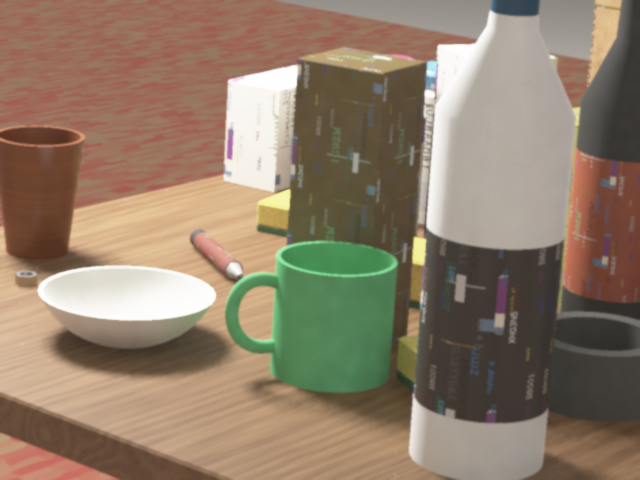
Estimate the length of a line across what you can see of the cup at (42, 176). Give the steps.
Physical span: about 11.8 cm
Endpoints: (42, 126), (42, 259)
Span in pixels = 259 - 126 = 133 px
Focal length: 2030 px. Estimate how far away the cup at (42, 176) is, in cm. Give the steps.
Distance from the camera = focal length * physical span / span in pixels = 2030 * 11.8 / 133 = 180.1 cm
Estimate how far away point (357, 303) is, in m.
1.427
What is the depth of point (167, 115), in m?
5.644
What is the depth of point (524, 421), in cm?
129.6
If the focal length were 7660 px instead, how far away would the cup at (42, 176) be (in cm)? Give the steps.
Distance from the camera = focal length * physical span / span in pixels = 7660 * 11.8 / 133 = 679.6 cm
